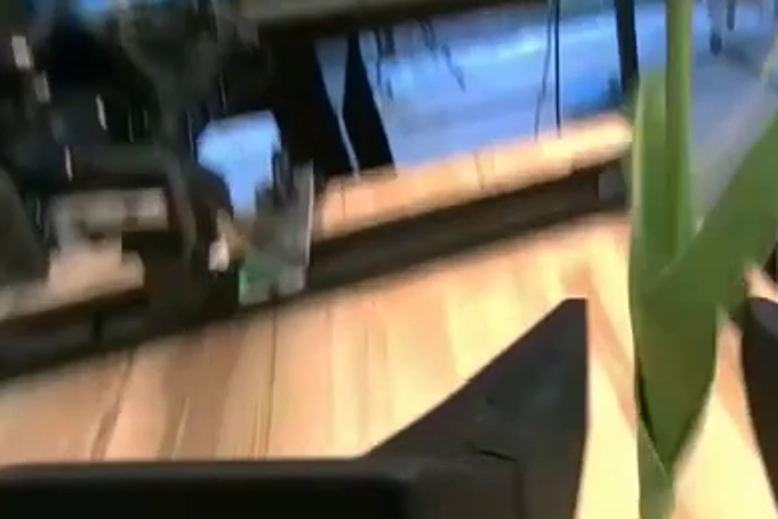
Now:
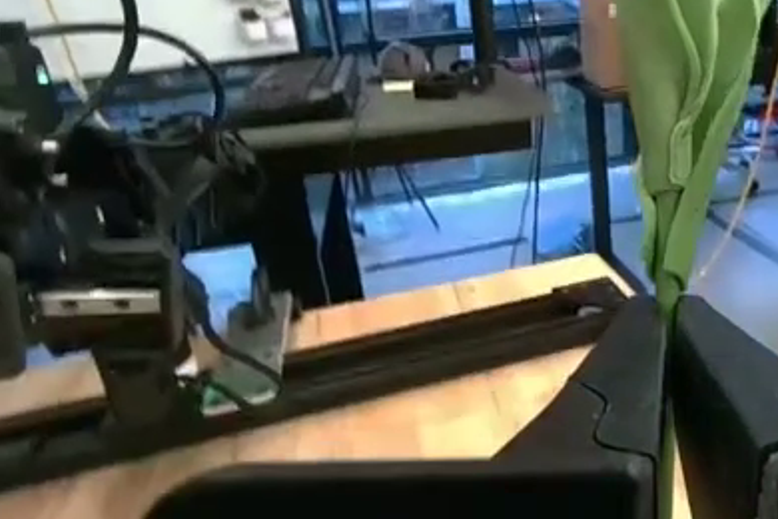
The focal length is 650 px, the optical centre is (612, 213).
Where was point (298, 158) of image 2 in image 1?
[304, 30]
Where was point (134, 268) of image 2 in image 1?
[136, 181]
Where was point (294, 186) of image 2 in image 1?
[305, 56]
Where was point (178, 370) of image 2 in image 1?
[209, 254]
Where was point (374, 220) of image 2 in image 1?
[399, 76]
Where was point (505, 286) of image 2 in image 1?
[525, 156]
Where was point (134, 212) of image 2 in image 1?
[137, 103]
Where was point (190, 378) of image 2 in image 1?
[224, 261]
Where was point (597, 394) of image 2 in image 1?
on the gripper
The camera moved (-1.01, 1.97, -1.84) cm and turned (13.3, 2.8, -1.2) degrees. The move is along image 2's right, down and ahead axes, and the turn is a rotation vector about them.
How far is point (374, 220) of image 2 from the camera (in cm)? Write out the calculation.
Match in image 1: (399, 76)
Lens distortion: small
Corrected for the turn = (399, 76) rotated by (-13.3, -2.8, 1.2) degrees = (370, 223)
Parallax in x = 370 - 374 = -4 px, too small to triangulate
Depth by eye: about 326.1 cm
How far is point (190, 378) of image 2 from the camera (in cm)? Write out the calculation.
Match in image 1: (224, 261)
Lens distortion: small
Corrected for the turn = (224, 261) rotated by (-13.3, -2.8, 1.2) degrees = (158, 413)
Parallax in y = 413 - 378 = 35 px
Pixels from centre = 413 - 213 = 200 px
Depth = (focal length * move down - pixels from centre * move ahead) / parallax = (650 * 1.97 - 200 * (-1.84)) / 35 = (1280.5 - (-368)) / 35 = 1648.5 / 35 = 47.1 cm
